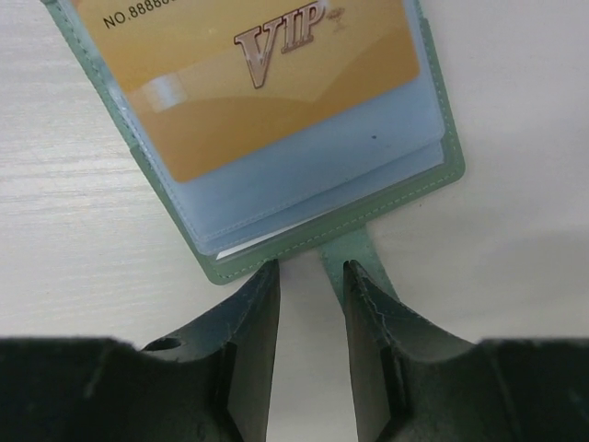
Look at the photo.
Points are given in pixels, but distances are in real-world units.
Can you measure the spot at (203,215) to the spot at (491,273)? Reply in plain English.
Straight-line distance, the spot at (203,215) to the spot at (491,273): 12.5 centimeters.

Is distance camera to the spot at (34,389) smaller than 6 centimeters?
yep

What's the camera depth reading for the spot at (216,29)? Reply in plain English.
The spot at (216,29) is at a depth of 11.3 centimeters.

